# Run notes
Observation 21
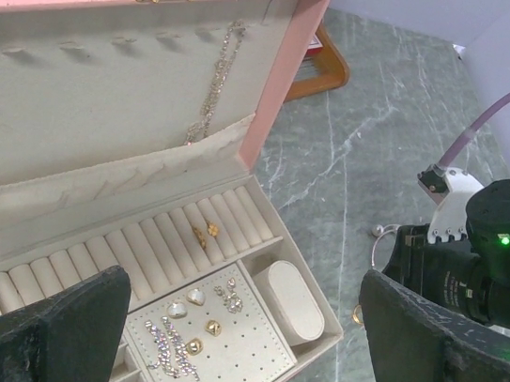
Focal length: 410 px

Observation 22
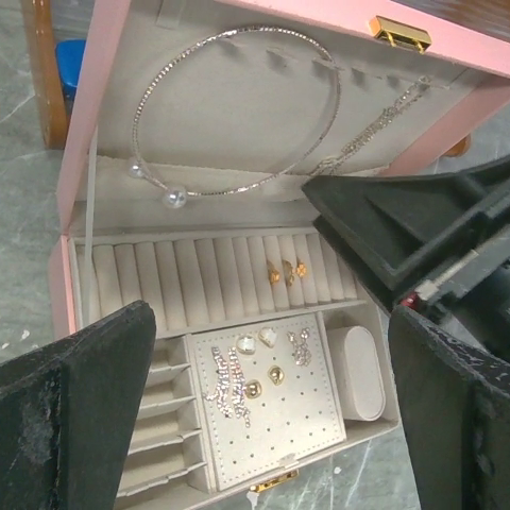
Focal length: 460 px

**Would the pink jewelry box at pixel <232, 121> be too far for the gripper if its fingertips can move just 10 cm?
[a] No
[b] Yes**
b

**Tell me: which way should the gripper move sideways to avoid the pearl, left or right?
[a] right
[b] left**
a

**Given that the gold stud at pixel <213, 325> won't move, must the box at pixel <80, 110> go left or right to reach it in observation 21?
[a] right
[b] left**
a

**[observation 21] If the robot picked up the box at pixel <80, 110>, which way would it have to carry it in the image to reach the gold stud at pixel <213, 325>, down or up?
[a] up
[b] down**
b

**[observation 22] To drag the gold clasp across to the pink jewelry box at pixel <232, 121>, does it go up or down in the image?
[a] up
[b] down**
b

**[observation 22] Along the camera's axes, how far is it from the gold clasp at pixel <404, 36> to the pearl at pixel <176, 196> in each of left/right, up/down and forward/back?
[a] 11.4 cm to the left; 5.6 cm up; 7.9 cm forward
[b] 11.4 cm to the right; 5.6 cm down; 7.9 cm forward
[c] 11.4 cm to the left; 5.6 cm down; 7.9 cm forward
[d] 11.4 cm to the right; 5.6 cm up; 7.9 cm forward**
c

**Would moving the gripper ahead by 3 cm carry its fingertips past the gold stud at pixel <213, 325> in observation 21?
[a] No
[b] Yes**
a

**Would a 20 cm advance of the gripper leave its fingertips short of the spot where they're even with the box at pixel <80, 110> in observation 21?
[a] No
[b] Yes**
a

